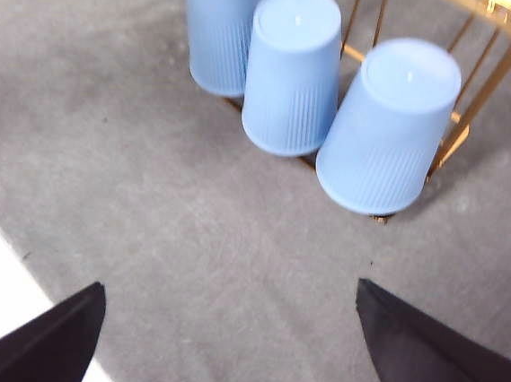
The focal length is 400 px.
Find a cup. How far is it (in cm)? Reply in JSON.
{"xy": [378, 151], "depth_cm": 25.4}
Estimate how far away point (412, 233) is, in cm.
34.3
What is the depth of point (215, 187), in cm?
38.5
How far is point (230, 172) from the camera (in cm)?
39.0
